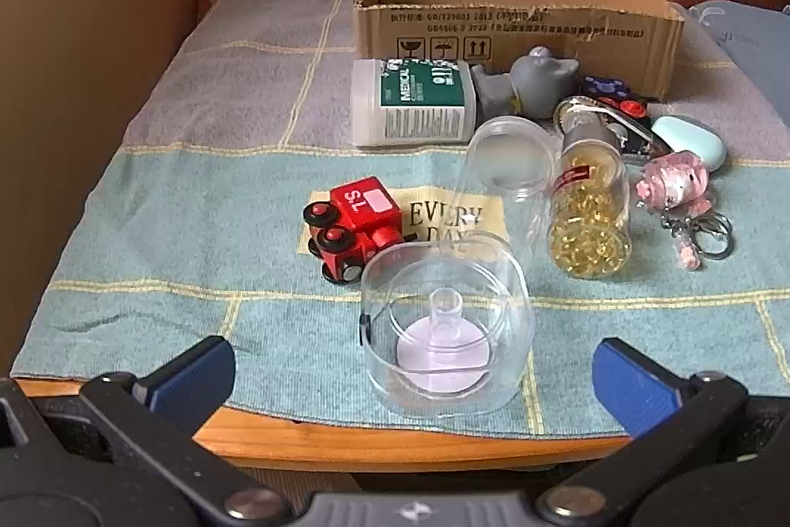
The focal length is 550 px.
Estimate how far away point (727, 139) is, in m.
0.392
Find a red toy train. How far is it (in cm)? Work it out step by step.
Position in the image: (357, 224)
Opposite edges: (314, 254), (394, 202)
Size in the image = √((394 - 314)² + (254 - 202)²) = 95 px
True size ≈ 5.3 cm
Depth = focal length · true size / size in the image = 550 · 5.3 / 95 = 30.7 cm
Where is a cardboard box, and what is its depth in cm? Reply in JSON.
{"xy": [504, 13], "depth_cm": 37.1}
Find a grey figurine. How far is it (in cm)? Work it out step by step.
Position in the image: (538, 80)
Opposite edges: (474, 84), (576, 82)
Size in the image = √((576 - 474)² + (84 - 82)²) = 102 px
True size ≈ 7.2 cm
Depth = focal length · true size / size in the image = 550 · 7.2 / 102 = 38.8 cm
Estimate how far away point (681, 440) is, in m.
0.072
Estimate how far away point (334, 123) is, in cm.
40.0
